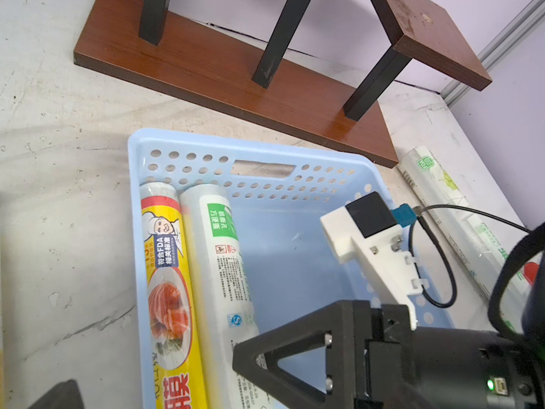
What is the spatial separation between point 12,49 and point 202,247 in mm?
300

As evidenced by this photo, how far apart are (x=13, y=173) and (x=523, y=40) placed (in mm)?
907

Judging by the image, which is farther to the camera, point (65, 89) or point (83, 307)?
point (65, 89)

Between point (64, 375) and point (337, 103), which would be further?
point (337, 103)

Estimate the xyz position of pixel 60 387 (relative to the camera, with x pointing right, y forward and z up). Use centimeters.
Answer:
(-5.7, 7.7, -4.6)

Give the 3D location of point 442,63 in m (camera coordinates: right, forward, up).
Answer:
(0.191, 0.395, 0.149)

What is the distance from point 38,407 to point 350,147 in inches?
18.70

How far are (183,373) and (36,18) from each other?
418 millimetres

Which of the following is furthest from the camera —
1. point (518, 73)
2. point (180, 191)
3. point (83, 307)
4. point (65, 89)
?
point (518, 73)

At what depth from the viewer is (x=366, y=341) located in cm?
17.8

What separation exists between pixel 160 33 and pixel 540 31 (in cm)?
73.0

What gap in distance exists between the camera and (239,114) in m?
0.427

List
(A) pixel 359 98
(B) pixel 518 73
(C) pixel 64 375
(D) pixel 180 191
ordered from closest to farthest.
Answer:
(C) pixel 64 375 < (D) pixel 180 191 < (A) pixel 359 98 < (B) pixel 518 73

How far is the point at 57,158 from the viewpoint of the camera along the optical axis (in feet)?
0.919

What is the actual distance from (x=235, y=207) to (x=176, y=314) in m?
0.143

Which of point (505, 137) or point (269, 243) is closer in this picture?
point (269, 243)

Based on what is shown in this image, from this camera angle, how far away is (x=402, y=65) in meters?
0.468

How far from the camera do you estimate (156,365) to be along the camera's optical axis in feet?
0.654

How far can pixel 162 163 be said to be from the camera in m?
0.251

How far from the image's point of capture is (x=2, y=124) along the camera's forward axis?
10.74 inches

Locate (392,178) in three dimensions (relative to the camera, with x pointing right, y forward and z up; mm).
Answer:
(186, 527, 36)

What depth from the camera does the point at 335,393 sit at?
0.170 metres

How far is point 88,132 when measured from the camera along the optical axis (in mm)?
311
